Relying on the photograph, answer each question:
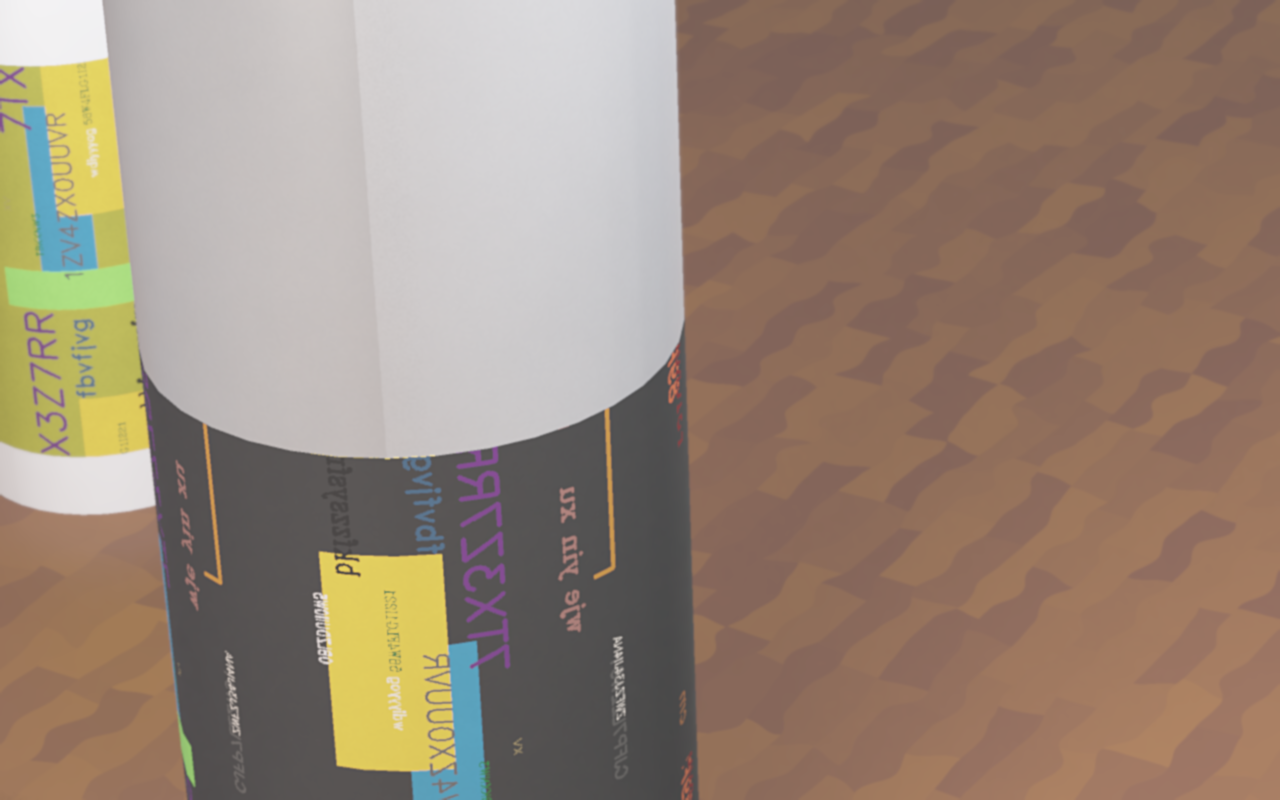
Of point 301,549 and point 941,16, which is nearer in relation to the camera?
point 301,549

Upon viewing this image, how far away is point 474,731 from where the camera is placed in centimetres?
61.0

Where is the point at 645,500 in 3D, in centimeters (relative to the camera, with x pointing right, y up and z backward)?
(0.1, -1.6, -61.2)

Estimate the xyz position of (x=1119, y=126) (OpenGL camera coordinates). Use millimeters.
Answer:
(130, 74, -1044)

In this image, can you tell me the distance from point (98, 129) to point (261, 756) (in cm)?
24.9

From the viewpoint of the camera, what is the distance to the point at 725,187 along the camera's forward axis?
1019 millimetres

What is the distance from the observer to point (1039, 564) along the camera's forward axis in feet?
2.782

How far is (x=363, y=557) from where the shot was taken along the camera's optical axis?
594 mm

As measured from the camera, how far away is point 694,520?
2.851 feet

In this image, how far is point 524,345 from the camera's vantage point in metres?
0.581

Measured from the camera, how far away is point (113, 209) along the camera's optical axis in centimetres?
84.5

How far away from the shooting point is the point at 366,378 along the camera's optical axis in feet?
1.899

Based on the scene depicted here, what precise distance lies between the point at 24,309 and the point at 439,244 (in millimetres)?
307

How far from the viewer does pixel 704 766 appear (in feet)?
2.571

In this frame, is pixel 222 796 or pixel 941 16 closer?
pixel 222 796

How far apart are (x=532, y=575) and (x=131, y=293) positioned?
27.8 centimetres

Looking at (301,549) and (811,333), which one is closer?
(301,549)

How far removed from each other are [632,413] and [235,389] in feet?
0.204

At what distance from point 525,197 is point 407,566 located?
2.51 inches

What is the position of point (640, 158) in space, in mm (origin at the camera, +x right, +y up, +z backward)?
(0, 37, -586)

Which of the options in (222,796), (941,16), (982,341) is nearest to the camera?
(222,796)

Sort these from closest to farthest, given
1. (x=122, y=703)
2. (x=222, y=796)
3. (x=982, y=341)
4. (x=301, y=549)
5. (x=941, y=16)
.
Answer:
(x=301, y=549) → (x=222, y=796) → (x=122, y=703) → (x=982, y=341) → (x=941, y=16)

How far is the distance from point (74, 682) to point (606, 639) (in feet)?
0.769
